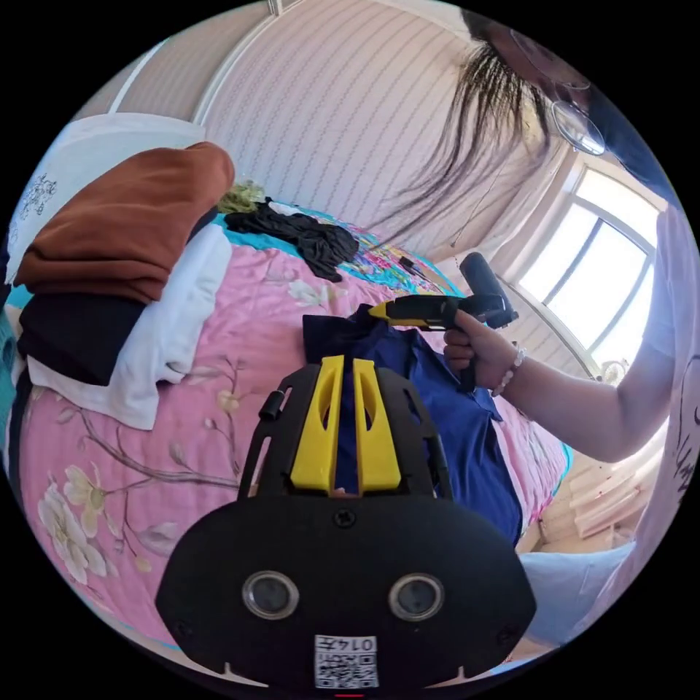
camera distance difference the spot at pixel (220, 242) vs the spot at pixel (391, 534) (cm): 26.6
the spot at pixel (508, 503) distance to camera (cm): 30.4
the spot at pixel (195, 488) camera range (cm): 15.1
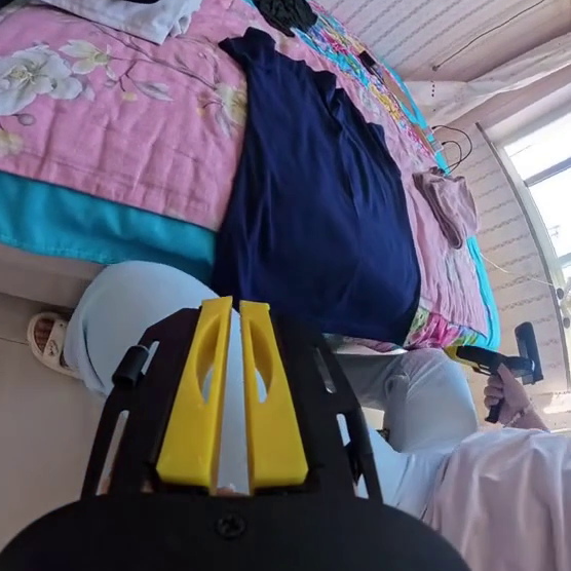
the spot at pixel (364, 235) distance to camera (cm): 53.0
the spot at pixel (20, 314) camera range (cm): 54.4
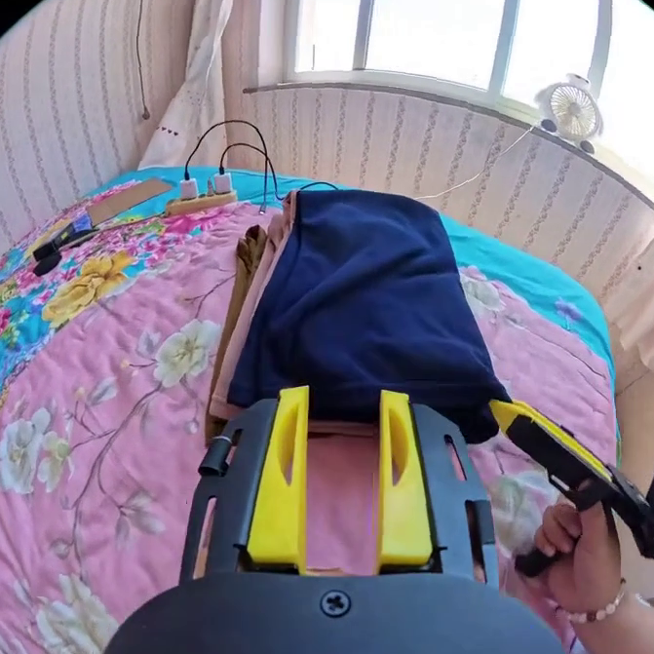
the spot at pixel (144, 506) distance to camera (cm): 20.3
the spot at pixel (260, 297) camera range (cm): 30.3
